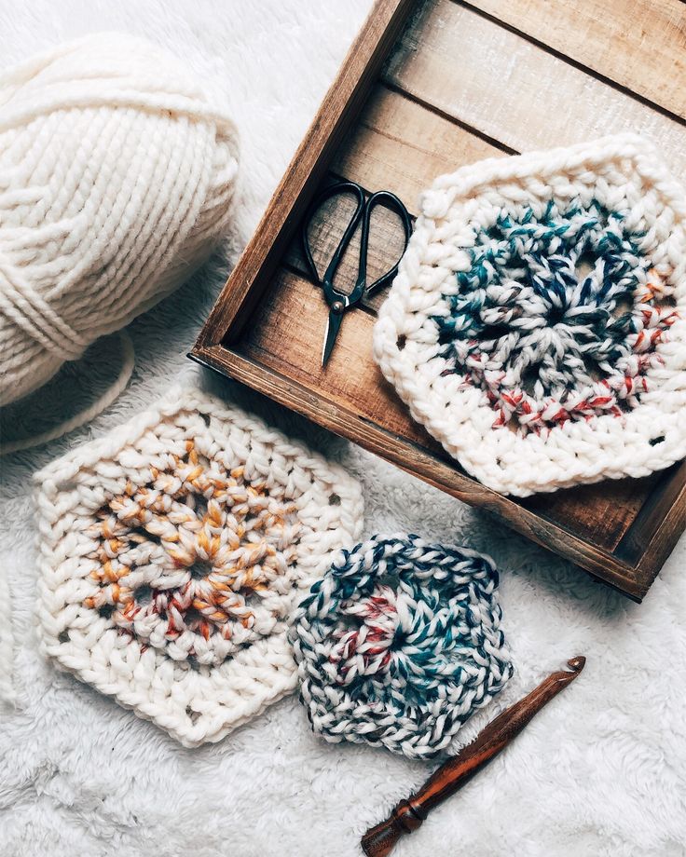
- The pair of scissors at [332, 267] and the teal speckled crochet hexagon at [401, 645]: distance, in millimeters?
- The 3D distance between the pair of scissors at [332, 267] and the teal speckled crochet hexagon at [401, 645] comes to 228 millimeters.
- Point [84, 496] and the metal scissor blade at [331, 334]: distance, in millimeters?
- The 3D distance between point [84, 496] and the metal scissor blade at [331, 334] comes to 173 millimeters.
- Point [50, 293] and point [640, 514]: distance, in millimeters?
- The 3D distance between point [50, 293] and point [640, 514] comes to 357 millimeters.
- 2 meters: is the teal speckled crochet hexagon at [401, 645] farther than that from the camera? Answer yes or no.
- No.
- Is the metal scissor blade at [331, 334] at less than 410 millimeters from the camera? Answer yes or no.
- No.
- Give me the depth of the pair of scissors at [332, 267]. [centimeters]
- In this image, the depth of the pair of scissors at [332, 267] is roughly 68.0 centimeters.
